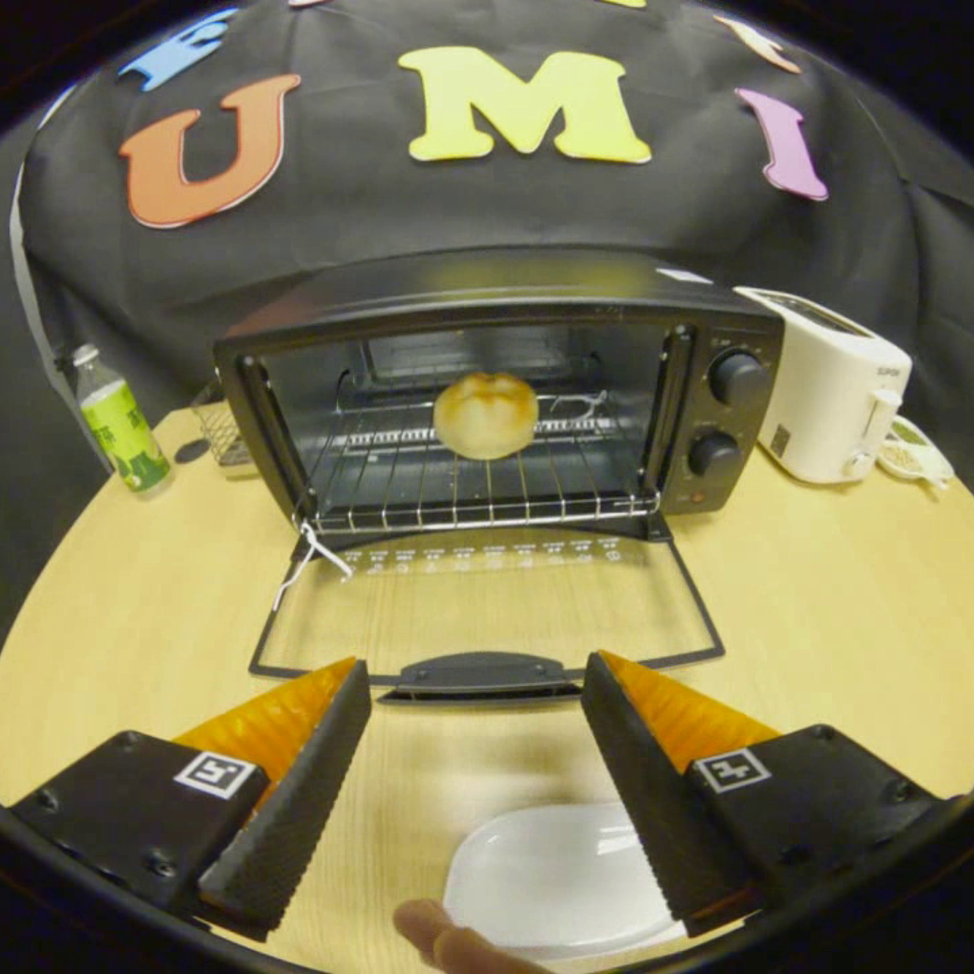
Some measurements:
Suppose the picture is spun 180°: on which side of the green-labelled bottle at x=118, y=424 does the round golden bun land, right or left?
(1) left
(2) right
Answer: 1
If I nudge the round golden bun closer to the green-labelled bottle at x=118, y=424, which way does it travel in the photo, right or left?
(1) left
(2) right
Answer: 1
